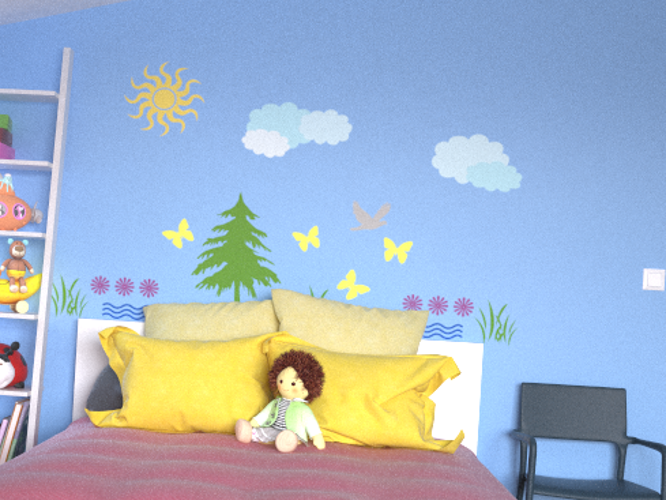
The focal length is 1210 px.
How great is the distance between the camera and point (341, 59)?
471cm

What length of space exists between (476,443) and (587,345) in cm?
57

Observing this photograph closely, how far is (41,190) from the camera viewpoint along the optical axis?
4.68 m

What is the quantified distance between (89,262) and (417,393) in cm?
142

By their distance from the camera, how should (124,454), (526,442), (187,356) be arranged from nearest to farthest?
(124,454) → (187,356) → (526,442)

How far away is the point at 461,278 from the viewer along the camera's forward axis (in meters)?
4.69

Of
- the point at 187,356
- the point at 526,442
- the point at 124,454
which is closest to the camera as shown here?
the point at 124,454

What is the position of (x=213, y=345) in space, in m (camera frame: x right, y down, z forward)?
(-0.41, 0.32, 4.07)

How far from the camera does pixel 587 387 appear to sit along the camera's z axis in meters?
4.64

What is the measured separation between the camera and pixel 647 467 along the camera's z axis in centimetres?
467

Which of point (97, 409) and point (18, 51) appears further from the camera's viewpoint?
point (18, 51)

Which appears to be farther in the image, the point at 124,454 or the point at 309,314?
the point at 309,314

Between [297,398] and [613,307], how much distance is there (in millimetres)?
1471

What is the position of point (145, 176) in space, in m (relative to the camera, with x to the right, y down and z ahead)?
(-0.74, -0.29, 4.69)

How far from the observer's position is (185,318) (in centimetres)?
440

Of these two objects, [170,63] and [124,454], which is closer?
[124,454]

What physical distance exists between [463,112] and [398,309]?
81 cm

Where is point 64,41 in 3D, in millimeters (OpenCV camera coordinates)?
(-1056, -821, 4700)

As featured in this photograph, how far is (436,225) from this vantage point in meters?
4.70

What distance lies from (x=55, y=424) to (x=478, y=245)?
1.79 meters

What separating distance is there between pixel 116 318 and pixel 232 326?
22.7 inches

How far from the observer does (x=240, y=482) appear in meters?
3.11

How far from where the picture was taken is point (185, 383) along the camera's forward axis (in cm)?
397
